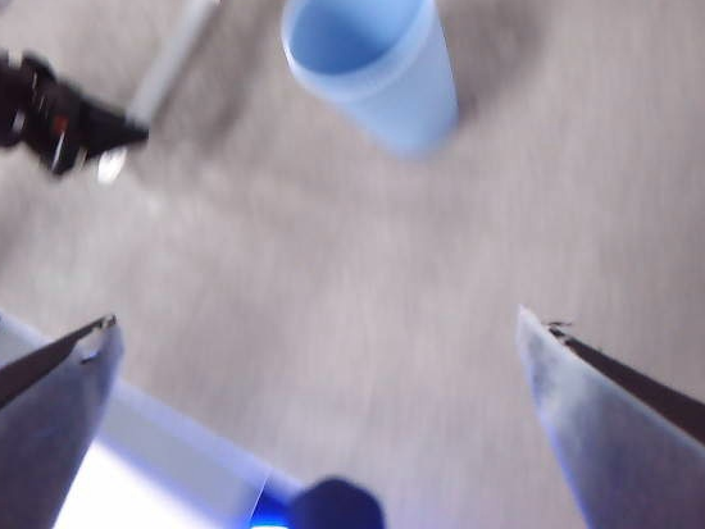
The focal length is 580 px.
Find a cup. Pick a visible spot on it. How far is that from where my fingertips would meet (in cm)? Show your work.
Where the fingertips would meet: at (325, 331), depth ~ 13.4 cm
Cup: at (362, 32), depth ~ 35.5 cm
Forward = object depth - fingertip depth = 35.5 - 13.4 = 22.1 cm
Right of the fingertips ~ 2.3 cm
Down from the fingertips ~ -14.1 cm
Straight-line distance = sqrt(forward**2 + right**2 + down**2) = sqrt(22.1**2 + 2.3**2 + (-14.1)**2) = 26.3 cm
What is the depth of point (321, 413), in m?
0.352
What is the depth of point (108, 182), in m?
0.500
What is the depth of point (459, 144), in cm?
36.7
